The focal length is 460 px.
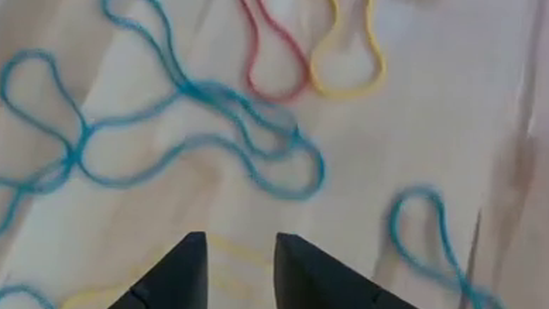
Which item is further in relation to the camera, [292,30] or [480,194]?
[292,30]

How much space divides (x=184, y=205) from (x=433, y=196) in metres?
0.131

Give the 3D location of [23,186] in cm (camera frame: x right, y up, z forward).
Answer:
(-13.4, -1.7, 23.0)

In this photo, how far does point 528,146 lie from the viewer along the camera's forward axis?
0.888ft

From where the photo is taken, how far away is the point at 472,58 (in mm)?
287

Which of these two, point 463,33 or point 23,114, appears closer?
point 23,114

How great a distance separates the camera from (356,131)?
0.862 feet

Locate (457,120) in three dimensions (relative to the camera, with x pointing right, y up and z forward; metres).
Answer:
(0.099, 0.018, 0.272)

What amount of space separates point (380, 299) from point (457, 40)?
249 millimetres

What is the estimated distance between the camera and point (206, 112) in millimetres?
257

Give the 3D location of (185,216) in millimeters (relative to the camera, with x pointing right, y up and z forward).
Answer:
(-46, -32, 235)

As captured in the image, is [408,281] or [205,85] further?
[205,85]

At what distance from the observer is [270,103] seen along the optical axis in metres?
0.263

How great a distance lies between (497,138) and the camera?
270mm

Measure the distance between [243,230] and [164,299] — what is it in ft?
0.555

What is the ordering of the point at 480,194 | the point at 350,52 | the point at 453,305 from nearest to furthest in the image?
the point at 453,305, the point at 480,194, the point at 350,52

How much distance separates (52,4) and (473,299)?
286 mm

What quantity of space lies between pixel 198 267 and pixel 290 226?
159 millimetres

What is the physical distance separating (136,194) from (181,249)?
0.156 meters

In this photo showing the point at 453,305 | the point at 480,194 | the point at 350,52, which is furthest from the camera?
the point at 350,52

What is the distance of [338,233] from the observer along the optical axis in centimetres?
24.2

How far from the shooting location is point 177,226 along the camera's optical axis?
0.764 ft

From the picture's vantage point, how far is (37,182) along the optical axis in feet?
0.760
